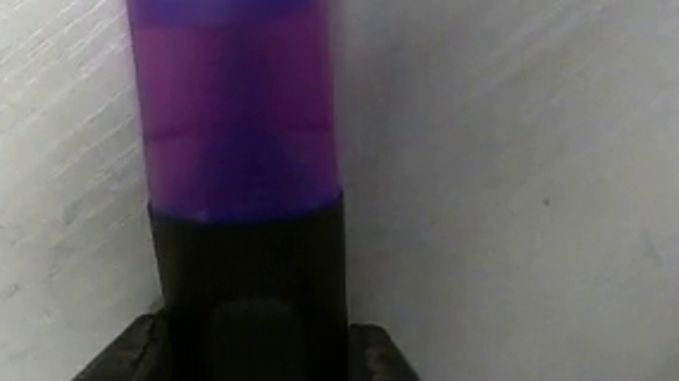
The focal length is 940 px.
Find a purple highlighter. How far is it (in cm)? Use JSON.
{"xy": [232, 32], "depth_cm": 11.5}
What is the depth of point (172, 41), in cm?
11.7
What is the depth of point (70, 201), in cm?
14.0
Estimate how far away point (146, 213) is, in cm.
14.1
